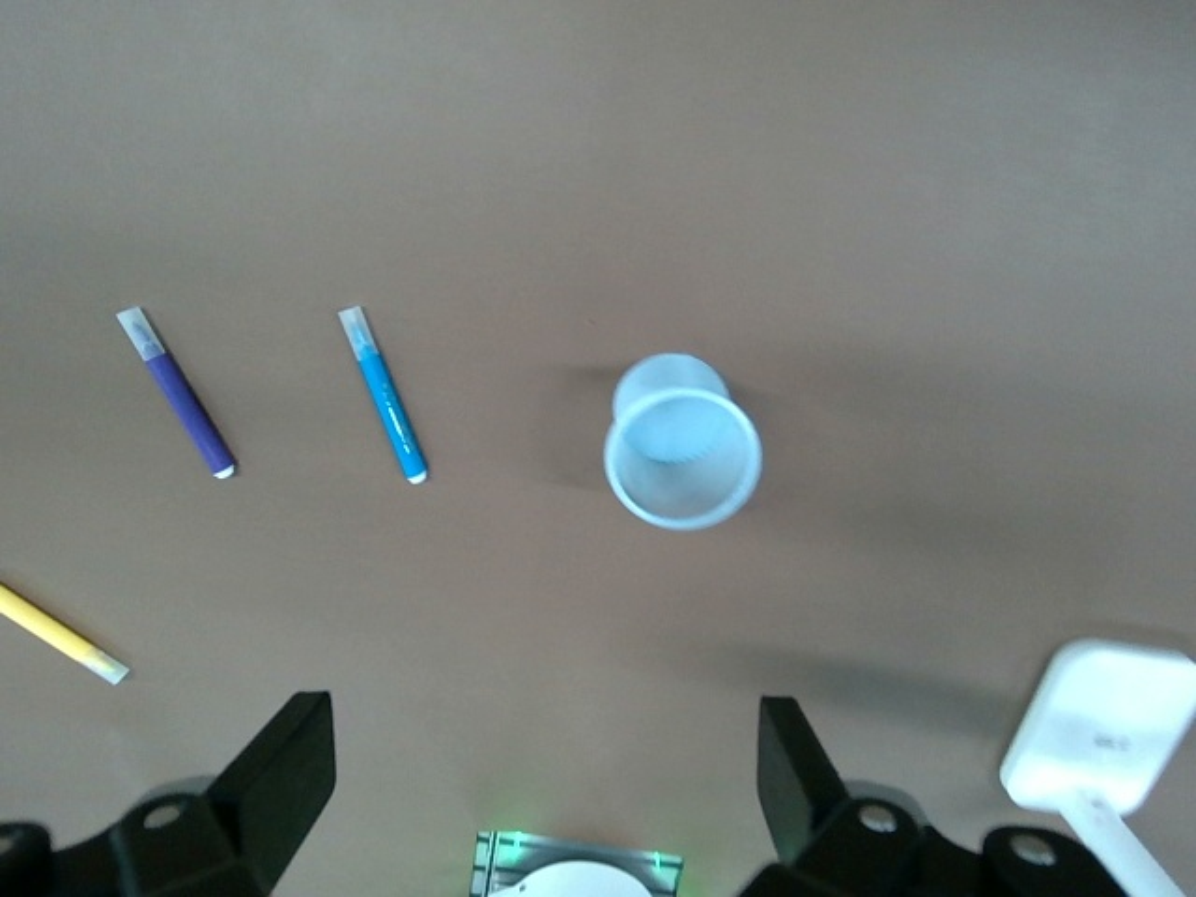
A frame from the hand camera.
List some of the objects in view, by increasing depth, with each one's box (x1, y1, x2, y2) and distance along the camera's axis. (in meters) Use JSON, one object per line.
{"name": "blue marker", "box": [338, 306, 428, 484], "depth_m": 0.505}
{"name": "purple marker", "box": [118, 306, 235, 478], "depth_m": 0.505}
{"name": "light blue plastic cup", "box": [604, 353, 762, 531], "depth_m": 0.524}
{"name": "white plastic spatula", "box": [1000, 639, 1196, 897], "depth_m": 0.584}
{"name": "yellow marker", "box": [0, 583, 129, 684], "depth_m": 0.592}

